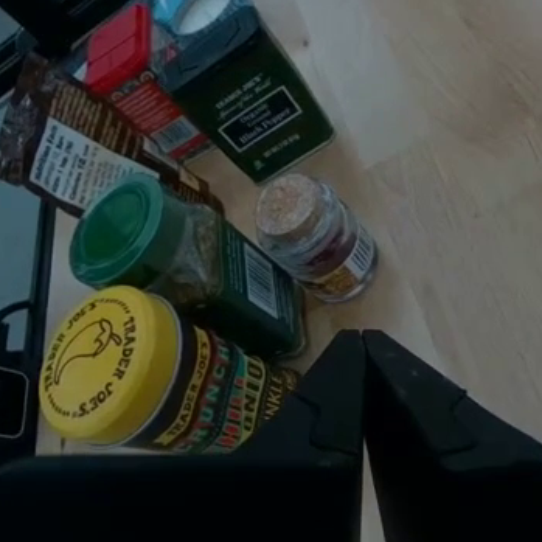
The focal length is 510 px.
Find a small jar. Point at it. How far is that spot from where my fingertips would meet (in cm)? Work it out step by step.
Where the fingertips would meet: pixel (364, 353), depth ≈ 10.9 cm
Small jar: pixel (314, 238), depth ≈ 21.8 cm
Forward = object depth − fingertip depth = 21.8 − 10.9 = 10.9 cm
Right of the fingertips ≈ -1.1 cm
Down from the fingertips ≈ -3.1 cm
Straight-line distance = √(forward² + right² + down²) = √(10.9² + (-1.1)² + (-3.1)²) = 11.4 cm
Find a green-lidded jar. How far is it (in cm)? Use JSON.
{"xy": [156, 243], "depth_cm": 17.3}
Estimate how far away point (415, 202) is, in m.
0.263
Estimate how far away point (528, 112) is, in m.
0.255
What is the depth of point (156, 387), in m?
0.151
